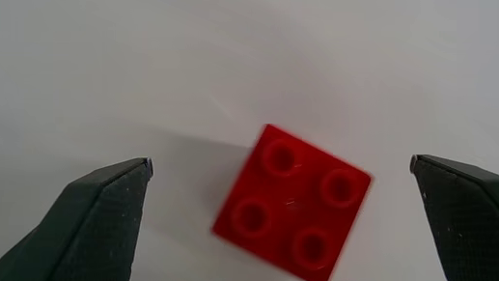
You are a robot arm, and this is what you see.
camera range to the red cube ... 10.0 cm
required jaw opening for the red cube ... 3.3 cm
